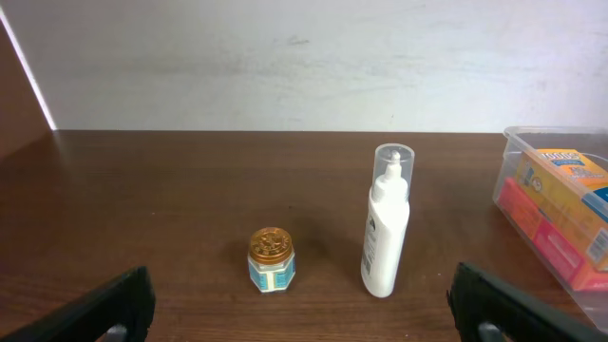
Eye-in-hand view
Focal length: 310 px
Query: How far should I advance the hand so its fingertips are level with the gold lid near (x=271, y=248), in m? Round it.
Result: About 0.14 m.
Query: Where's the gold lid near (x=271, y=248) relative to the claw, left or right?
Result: Left.
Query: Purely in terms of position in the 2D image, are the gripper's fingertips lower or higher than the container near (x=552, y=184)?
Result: The gripper's fingertips are lower in the 2D image.
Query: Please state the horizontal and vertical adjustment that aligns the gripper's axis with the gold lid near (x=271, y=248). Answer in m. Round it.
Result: The sideways and vertical offset from the gripper's axis to the gold lid near (x=271, y=248) is 0.03 m to the left and 0.11 m down.
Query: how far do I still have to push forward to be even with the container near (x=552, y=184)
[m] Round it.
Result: 0.20 m or so.
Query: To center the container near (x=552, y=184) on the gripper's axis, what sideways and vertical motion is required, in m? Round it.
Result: Shift 0.25 m to the right and 0.08 m down.
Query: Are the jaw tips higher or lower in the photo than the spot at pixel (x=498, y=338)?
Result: The jaw tips are higher in the photo.
